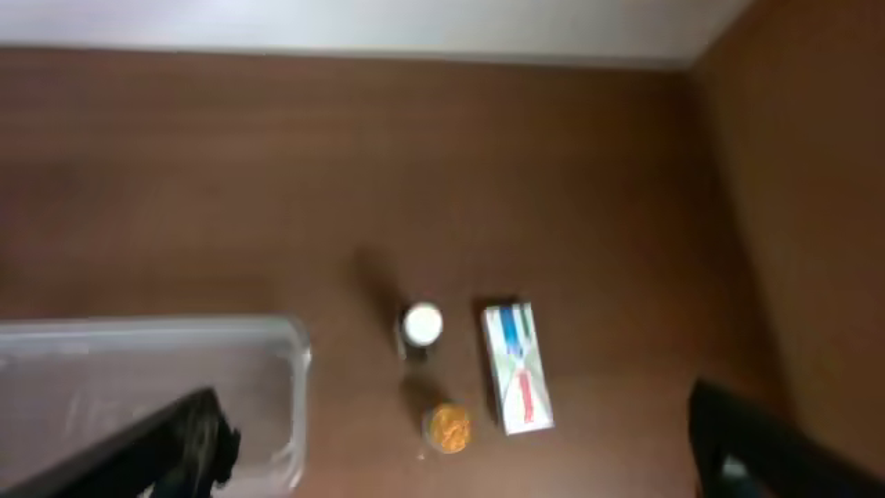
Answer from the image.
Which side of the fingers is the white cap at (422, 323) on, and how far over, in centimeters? left by 1.5 cm
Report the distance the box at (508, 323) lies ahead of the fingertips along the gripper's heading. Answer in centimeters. approx. 31.7 cm
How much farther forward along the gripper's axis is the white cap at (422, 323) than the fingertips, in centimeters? approx. 23.4 cm
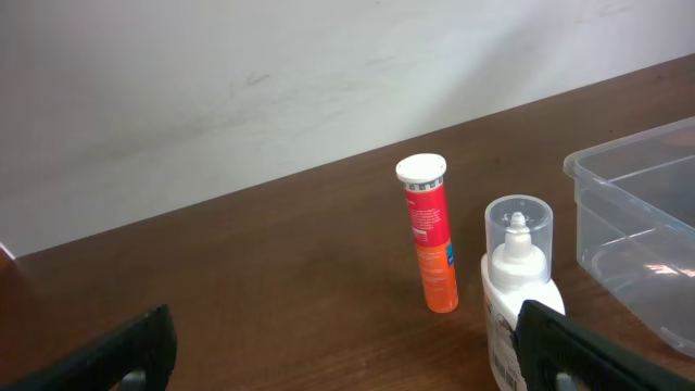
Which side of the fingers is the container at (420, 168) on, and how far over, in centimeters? right by 4.9 cm
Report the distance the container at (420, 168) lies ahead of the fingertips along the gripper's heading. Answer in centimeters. approx. 15.4 cm
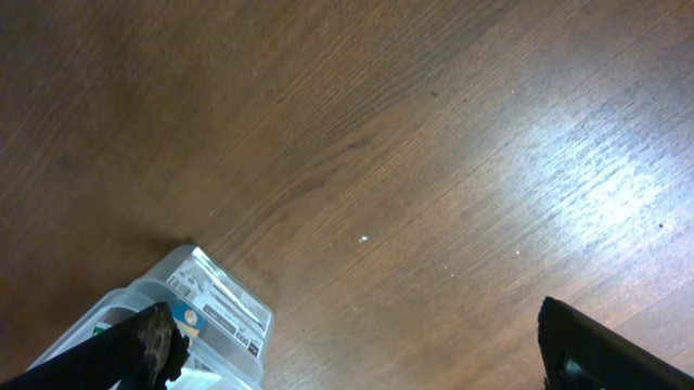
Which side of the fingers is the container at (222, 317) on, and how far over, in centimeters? left by 9.3 cm
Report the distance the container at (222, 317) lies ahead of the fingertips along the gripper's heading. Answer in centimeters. approx. 13.1 cm
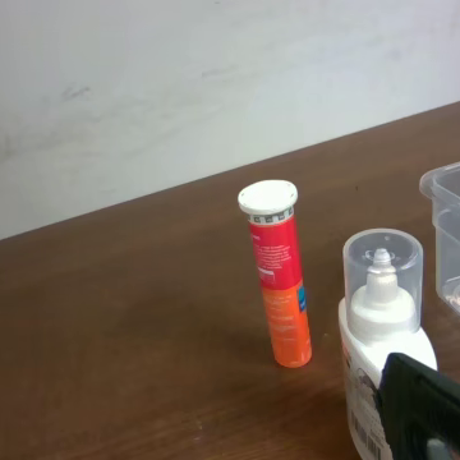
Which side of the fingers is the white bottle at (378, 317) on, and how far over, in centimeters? right by 8.5 cm
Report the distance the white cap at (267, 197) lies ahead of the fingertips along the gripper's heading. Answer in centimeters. approx. 15.4 cm
